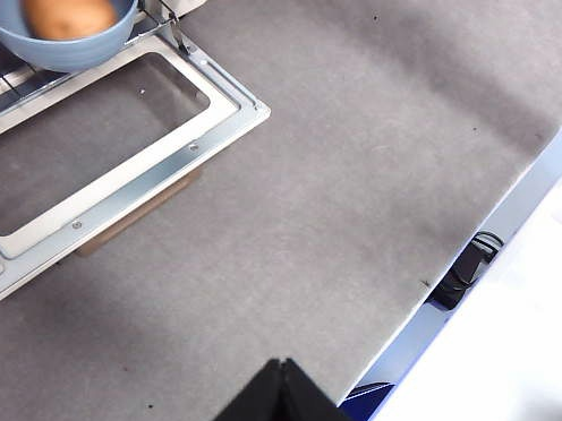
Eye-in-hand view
Q: Of the two sideways gaps around the potato at [53, 19], is the gap to the left border the smaller one?
A: yes
Q: From the camera's view, to sweep the potato at [53, 19] away from the gripper, do you sweep to the left?
A: yes
